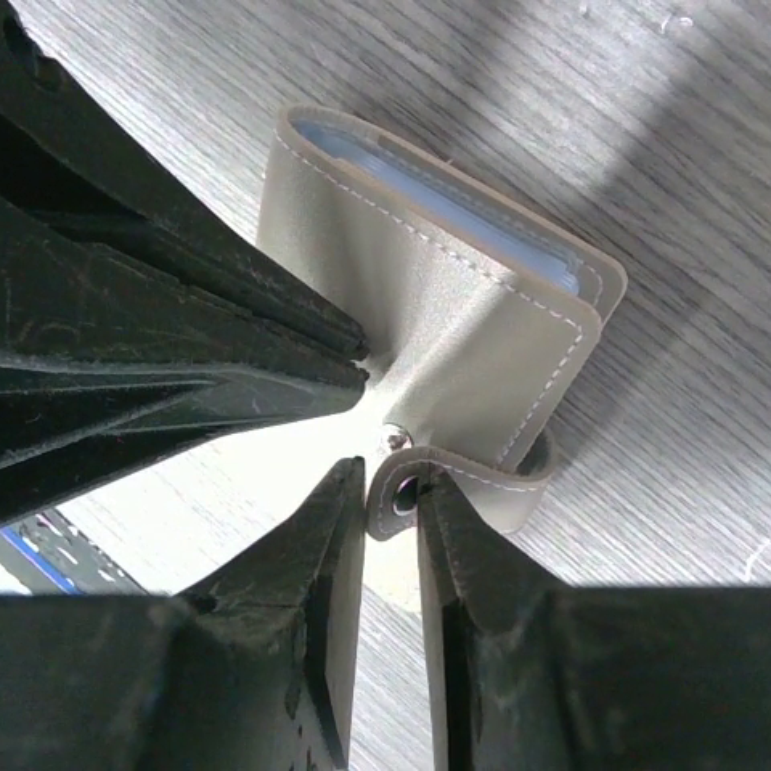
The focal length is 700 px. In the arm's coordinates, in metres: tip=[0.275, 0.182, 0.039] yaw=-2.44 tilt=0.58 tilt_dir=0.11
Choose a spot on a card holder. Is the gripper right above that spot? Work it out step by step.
Card holder: pixel (479, 296)
Where the gripper would land: (449, 409)
Offset right in the image ≈ 0.015 m
Offset up in the image ≈ 0.044 m
Image right, in the arm's axes = (cos(yaw), sin(yaw)) = (cos(-2.44), sin(-2.44)) = (-0.764, -0.645)
Image up, in the arm's axes = (-sin(yaw), cos(yaw)) = (0.645, -0.764)
Move = offset right × image right + offset up × image up = 0.015 × (-0.764, -0.645) + 0.044 × (0.645, -0.764) = (0.017, -0.043) m
Target = tip + move = (0.275, 0.182) + (0.017, -0.043) = (0.292, 0.139) m
Length of the move = √(0.017² + (-0.043)²) = 0.046 m
Lined up (within 0.02 m)? 0.046 ≥ 0.02, so no
